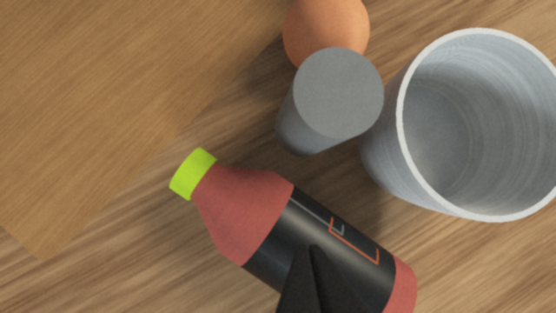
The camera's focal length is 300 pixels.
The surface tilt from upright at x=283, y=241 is 89 deg.
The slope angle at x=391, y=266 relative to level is 48 deg.
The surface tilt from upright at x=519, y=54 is 1 deg.
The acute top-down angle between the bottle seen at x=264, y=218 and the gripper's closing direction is 35 deg.
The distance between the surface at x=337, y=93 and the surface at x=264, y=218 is 7.2 centimetres.
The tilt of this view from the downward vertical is 8 deg.
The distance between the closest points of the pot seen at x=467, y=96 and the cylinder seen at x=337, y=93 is 1.4 centimetres.
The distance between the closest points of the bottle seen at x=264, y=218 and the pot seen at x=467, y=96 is 3.3 centimetres.
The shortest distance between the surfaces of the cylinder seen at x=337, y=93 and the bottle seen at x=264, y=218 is 2.0 centimetres.
